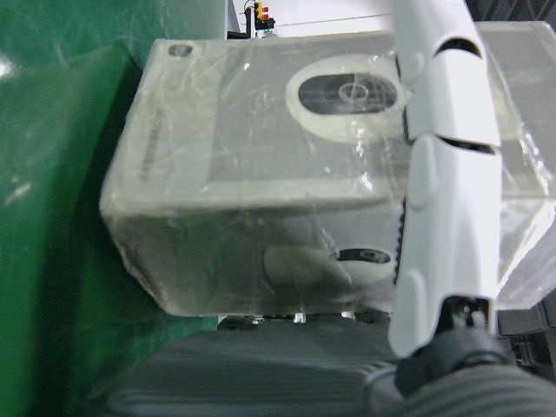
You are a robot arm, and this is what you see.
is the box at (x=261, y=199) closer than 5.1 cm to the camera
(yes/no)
No.
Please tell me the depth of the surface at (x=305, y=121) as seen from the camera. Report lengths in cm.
About 11.1 cm from the camera.
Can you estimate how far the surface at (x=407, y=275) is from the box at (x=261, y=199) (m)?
Approximately 0.037 m.
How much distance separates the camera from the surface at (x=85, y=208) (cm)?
The surface at (x=85, y=208) sits about 11.6 cm away.
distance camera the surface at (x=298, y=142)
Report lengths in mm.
Depth: 106 mm.
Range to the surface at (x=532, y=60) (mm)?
Close to 128 mm.
